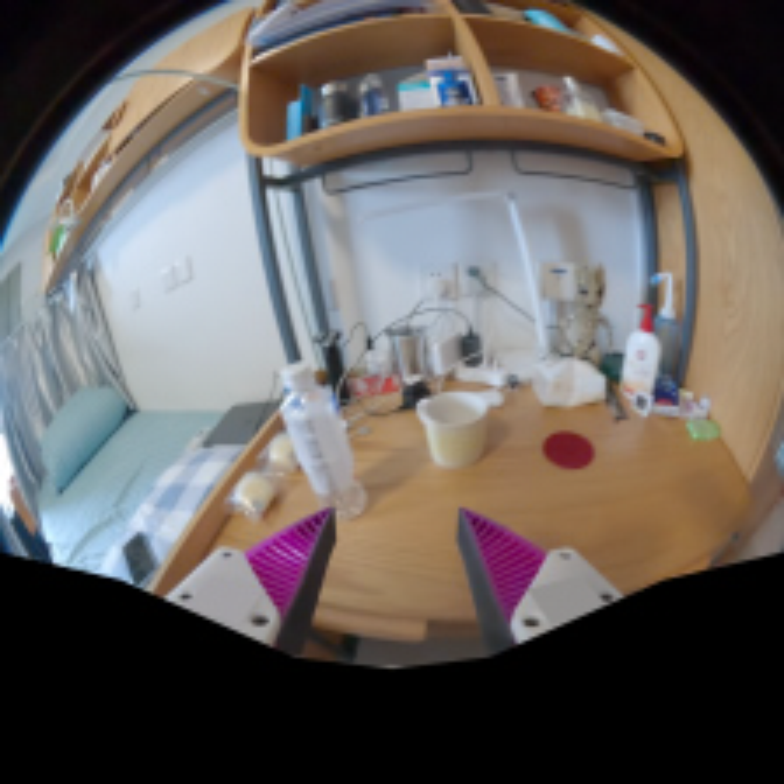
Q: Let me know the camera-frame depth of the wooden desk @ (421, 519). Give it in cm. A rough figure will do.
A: Approximately 39 cm.
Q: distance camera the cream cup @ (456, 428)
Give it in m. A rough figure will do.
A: 0.43 m, roughly.
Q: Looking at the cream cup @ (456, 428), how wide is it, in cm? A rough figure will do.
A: Looks like 10 cm.
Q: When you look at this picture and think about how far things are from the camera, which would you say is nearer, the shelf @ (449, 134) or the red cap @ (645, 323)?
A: The shelf is closer.
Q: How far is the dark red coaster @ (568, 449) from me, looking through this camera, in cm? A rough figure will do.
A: I'd estimate 44 cm.
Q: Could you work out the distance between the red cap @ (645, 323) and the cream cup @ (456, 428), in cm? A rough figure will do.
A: About 48 cm apart.
